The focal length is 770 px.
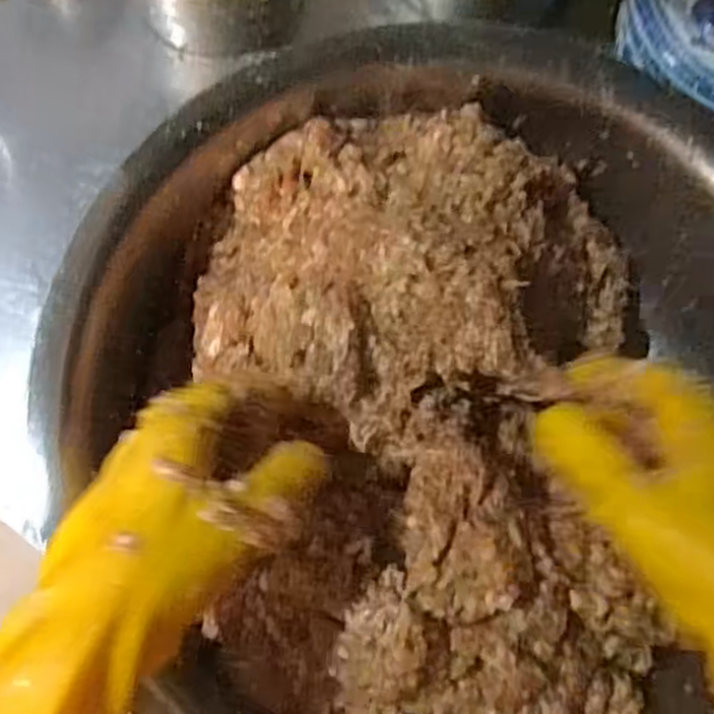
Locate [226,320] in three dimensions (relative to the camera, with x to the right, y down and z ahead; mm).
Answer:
(-73, -20, 422)

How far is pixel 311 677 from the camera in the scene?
0.371m

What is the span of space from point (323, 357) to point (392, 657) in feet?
0.470

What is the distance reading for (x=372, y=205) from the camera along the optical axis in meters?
0.422

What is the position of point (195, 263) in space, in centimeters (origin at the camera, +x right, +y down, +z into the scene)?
(-10.2, -5.9, 47.2)

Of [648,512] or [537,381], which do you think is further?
[537,381]

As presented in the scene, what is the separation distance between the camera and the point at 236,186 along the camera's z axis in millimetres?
454

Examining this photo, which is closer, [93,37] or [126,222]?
[126,222]

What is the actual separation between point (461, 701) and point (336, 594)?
0.079 metres

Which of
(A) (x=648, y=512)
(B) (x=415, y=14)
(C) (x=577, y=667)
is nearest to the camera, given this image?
(A) (x=648, y=512)

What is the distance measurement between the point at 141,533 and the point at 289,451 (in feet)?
0.270

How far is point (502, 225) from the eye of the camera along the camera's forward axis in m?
0.430

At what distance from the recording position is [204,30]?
1.836 ft

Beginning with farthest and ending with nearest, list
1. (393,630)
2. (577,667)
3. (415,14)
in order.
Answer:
(415,14) > (577,667) > (393,630)

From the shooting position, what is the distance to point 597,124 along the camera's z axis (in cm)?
46.1

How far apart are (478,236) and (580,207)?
0.375ft

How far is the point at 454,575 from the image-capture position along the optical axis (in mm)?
369

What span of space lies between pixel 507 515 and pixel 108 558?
202 mm

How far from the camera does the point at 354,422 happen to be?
398 mm

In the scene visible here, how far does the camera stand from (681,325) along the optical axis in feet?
1.683

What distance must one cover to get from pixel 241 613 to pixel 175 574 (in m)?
0.126

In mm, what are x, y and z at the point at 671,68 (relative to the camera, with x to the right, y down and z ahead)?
(187, -174, 491)

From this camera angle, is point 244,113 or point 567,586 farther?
point 244,113
